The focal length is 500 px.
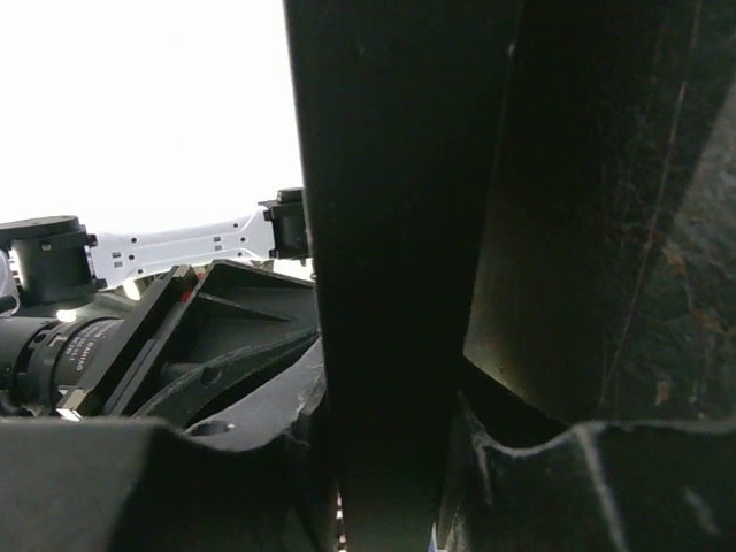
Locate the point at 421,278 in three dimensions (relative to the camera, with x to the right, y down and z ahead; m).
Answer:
(0.007, 0.000, 0.068)

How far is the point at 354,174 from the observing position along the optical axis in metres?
0.058

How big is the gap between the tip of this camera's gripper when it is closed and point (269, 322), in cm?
9.9

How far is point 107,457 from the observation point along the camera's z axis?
34mm

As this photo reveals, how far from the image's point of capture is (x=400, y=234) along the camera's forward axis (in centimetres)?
6.4

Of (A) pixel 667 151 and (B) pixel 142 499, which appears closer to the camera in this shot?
(B) pixel 142 499

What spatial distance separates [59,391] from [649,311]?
0.254 meters

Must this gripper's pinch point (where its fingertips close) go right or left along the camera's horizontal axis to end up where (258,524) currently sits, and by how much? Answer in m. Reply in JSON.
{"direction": "left", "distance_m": 0.018}

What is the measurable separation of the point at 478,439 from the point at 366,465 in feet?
0.127

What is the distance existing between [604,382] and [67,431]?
7.9 cm

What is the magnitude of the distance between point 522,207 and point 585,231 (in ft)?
0.101

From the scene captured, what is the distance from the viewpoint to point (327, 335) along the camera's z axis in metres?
0.075

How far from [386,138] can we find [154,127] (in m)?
0.934

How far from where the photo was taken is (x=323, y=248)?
0.212 ft

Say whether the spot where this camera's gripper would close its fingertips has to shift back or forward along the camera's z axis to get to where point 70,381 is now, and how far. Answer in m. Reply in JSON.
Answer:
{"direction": "forward", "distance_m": 0.083}

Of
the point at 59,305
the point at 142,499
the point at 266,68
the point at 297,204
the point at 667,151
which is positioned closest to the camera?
the point at 142,499

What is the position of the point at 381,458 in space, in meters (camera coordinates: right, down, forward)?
(0.003, 0.035, 0.096)

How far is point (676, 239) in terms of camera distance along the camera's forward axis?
6.1cm

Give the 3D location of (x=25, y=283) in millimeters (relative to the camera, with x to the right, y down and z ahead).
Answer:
(-332, 7, 495)

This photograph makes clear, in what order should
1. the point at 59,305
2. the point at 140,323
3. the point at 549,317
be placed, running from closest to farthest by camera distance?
the point at 549,317 < the point at 140,323 < the point at 59,305

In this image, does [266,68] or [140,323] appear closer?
[140,323]

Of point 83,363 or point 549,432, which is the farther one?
point 83,363

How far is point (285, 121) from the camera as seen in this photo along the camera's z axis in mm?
894

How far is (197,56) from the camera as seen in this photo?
816 millimetres

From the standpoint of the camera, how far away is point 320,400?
0.089 metres

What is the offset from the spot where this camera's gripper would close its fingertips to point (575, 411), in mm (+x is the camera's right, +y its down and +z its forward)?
(36, 10, -53)

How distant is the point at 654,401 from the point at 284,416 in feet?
0.183
